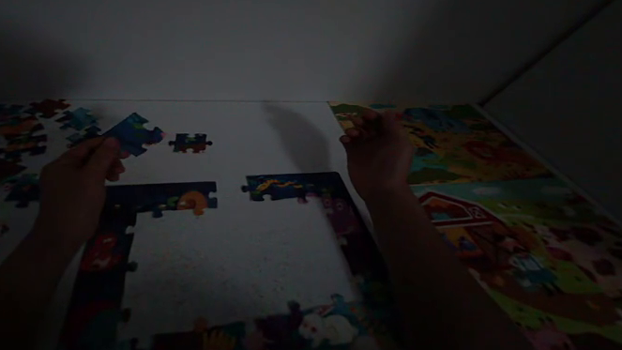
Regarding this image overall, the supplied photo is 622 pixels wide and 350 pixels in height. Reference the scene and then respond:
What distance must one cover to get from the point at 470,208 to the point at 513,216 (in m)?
0.058

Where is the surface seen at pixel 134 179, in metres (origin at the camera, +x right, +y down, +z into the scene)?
(-0.220, 0.010, 0.344)

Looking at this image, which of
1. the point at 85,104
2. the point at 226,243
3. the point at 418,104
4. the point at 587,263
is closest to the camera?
the point at 226,243

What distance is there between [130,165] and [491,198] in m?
0.505

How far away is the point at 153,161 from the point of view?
0.368 meters

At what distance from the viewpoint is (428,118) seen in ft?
1.942

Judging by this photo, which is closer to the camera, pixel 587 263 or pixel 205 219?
pixel 205 219

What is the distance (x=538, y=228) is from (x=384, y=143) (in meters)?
0.278

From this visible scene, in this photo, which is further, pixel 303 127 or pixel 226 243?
pixel 303 127

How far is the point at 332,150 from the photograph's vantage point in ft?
1.526

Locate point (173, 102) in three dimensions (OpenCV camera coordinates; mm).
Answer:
(-238, -162, 453)

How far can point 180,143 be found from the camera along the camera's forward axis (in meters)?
0.399

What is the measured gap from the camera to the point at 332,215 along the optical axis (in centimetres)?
40.0

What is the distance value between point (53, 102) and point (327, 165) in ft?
1.479

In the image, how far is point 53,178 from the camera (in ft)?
0.760

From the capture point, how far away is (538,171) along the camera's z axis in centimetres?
56.9

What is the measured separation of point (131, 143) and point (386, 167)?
0.274 meters

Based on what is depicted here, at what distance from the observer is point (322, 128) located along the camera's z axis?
496 millimetres

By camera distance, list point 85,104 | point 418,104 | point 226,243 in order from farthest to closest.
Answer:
point 418,104 > point 85,104 > point 226,243

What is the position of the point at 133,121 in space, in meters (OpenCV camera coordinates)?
(-0.183, -0.069, 0.268)

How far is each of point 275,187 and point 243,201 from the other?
0.049 m

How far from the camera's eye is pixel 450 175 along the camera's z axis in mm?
499

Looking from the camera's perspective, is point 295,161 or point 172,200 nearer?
point 172,200
